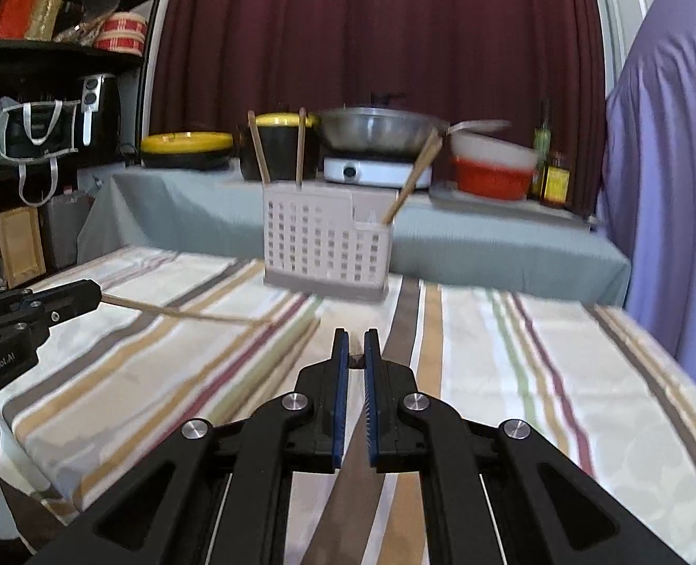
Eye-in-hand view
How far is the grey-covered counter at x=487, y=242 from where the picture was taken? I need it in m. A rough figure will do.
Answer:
0.53 meters
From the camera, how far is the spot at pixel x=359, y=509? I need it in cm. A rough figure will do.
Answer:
16 centimeters
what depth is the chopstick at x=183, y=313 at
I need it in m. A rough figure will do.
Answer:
0.37 meters
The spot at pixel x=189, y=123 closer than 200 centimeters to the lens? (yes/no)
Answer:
Yes
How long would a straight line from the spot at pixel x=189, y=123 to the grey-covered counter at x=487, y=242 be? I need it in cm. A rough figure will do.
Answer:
123 centimeters
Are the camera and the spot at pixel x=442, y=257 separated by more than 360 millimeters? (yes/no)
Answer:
Yes
